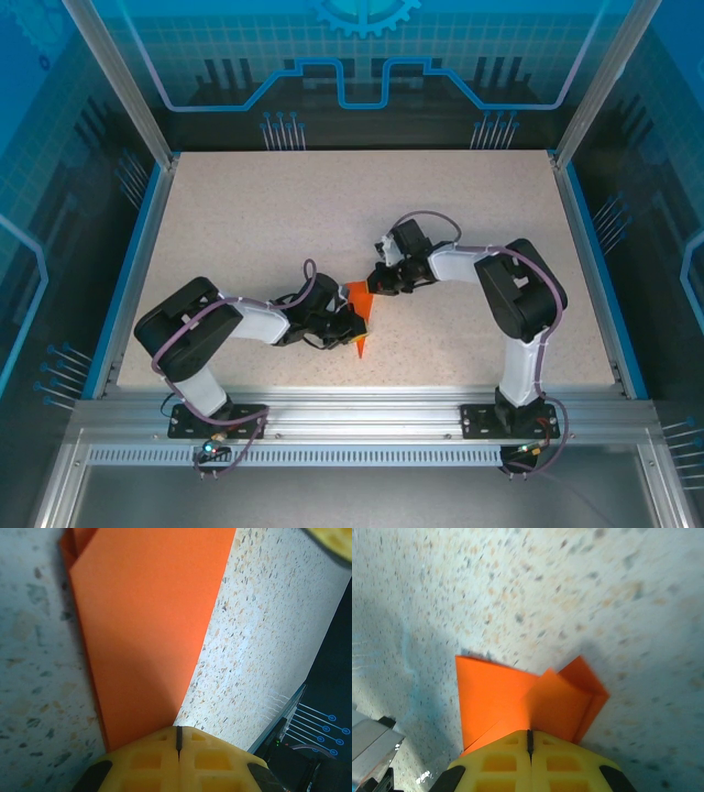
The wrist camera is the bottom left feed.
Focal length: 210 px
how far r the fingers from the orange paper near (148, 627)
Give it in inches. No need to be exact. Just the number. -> 2
